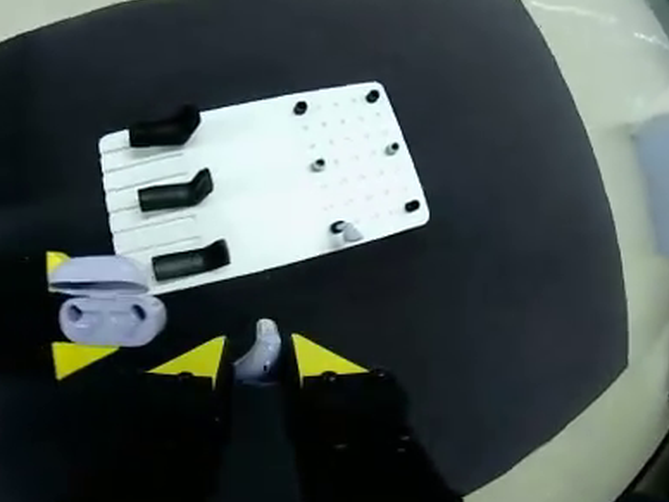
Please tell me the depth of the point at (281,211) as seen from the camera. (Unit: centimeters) Roughly 32.1 centimeters from the viewpoint.
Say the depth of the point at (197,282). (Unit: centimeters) 29.7 centimeters.
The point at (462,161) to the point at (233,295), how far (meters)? I'd say 0.281 meters.
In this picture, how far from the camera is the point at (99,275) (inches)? It's about 5.2 inches away.
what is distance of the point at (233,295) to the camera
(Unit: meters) 0.307 meters, roughly.
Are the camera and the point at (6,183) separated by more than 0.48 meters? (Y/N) N
